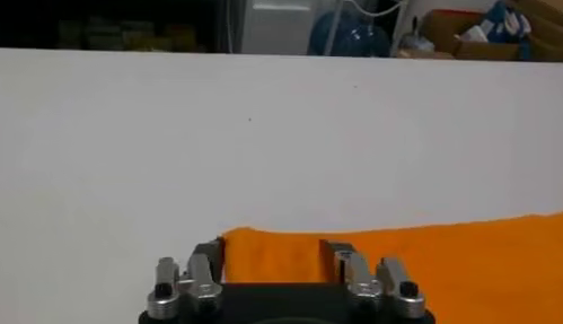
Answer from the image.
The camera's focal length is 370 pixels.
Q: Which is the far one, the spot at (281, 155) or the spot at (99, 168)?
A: spot at (281, 155)
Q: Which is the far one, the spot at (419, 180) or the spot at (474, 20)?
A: spot at (474, 20)
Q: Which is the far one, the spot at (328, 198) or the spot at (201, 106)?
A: spot at (201, 106)
